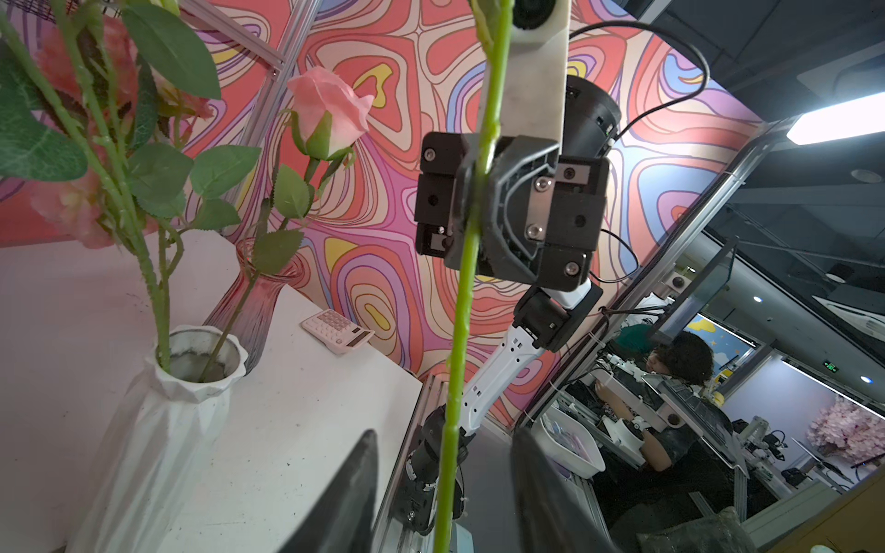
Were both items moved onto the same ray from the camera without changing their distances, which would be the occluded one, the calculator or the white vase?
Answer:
the calculator
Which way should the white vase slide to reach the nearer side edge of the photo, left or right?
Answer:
left
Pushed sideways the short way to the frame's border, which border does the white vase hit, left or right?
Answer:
left
